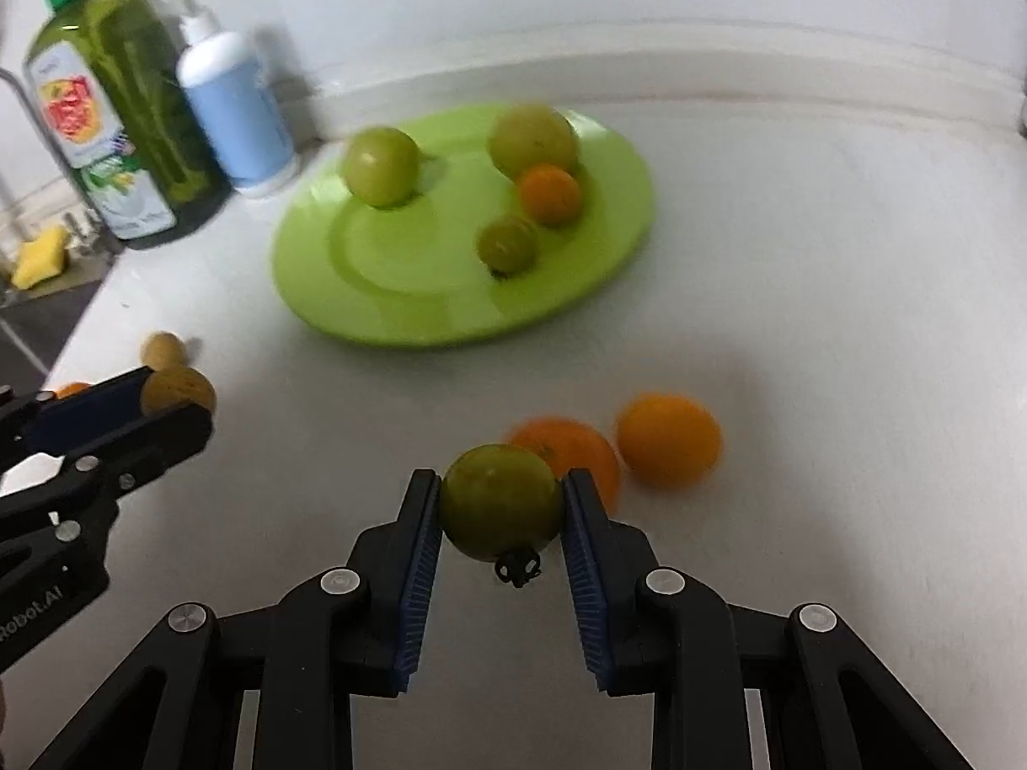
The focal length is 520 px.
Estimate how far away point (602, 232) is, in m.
0.251
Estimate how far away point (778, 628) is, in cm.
6.7
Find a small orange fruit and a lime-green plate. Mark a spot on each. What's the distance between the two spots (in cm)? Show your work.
Small orange fruit: at (551, 195), depth ≈ 25.7 cm
Lime-green plate: at (368, 275), depth ≈ 27.5 cm
Difference across the image ≈ 10.5 cm
Depth difference = 27.5 − 25.7 = 1.8 cm
Total distance = √(difference across the image² + depth difference²) = √(10.5² + 1.8²) = 10.7 cm
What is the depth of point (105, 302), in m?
0.335
